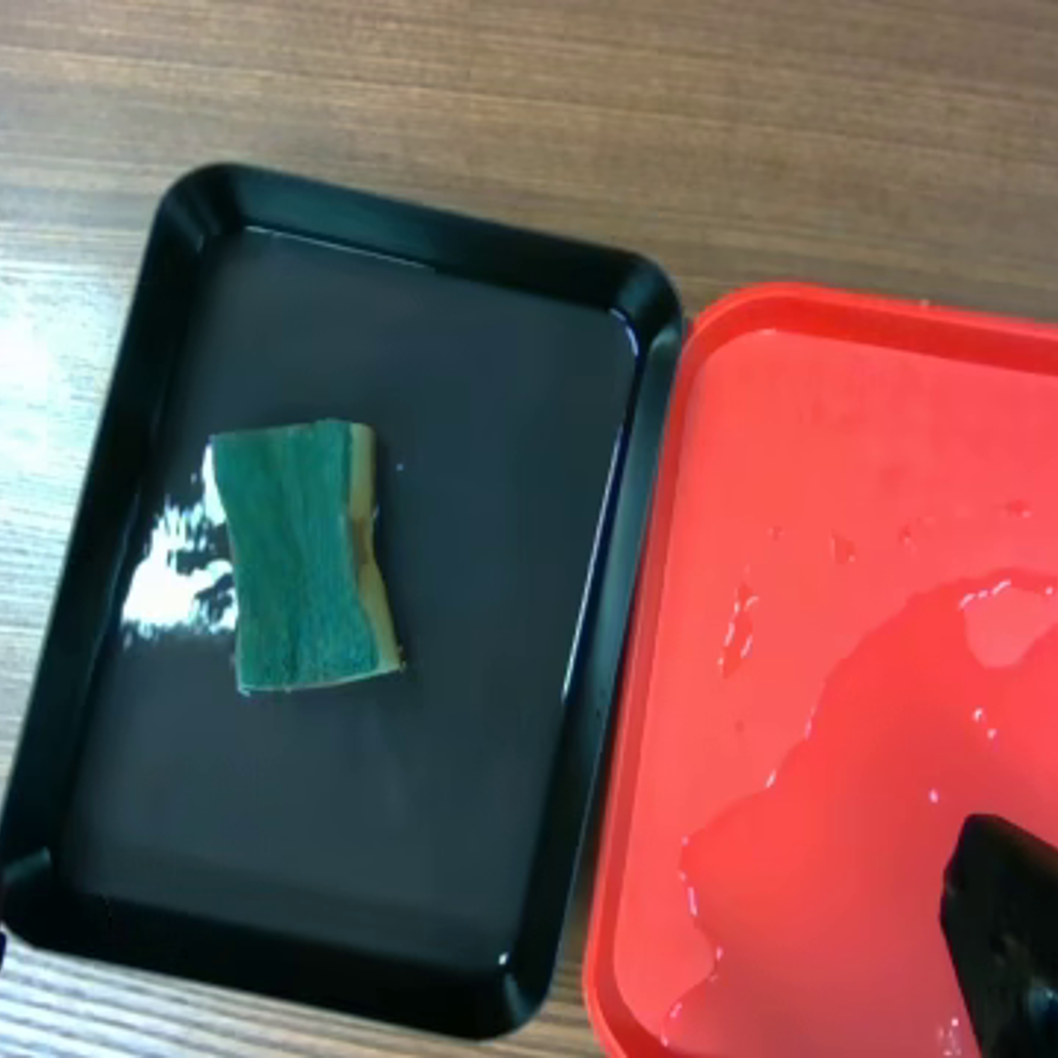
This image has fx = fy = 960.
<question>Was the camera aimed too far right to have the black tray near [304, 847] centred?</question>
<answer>yes</answer>
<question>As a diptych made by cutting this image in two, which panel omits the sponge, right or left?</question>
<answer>right</answer>
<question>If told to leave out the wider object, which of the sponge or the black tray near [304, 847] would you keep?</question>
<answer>the sponge</answer>
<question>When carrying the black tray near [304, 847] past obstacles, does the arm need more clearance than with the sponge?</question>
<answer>yes</answer>
